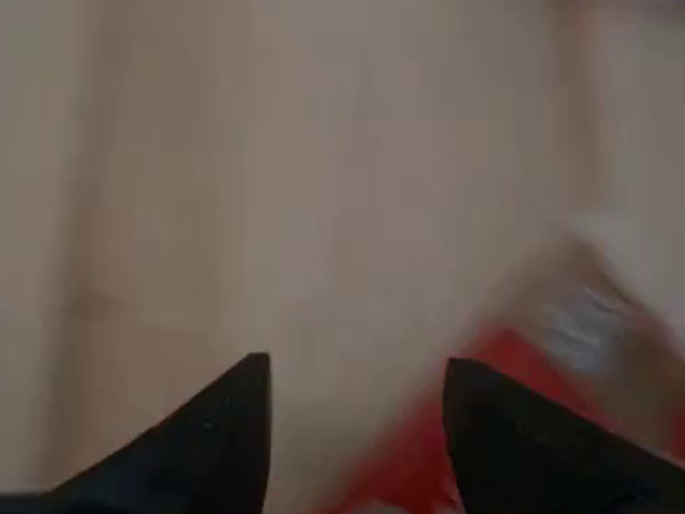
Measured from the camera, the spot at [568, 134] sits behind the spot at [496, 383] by 8 cm.
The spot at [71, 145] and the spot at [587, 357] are 13 cm apart.
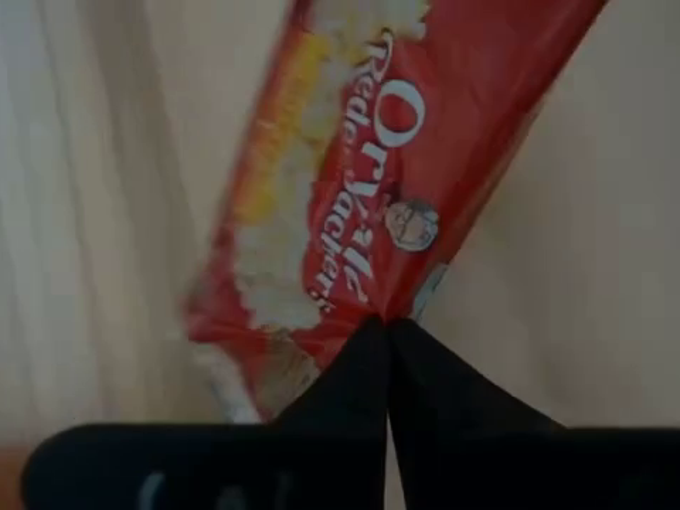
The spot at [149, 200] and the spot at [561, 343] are 17 cm apart.
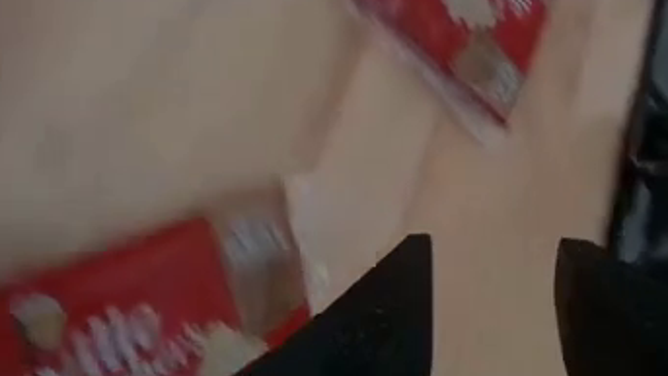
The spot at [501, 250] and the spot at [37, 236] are 20 cm apart.
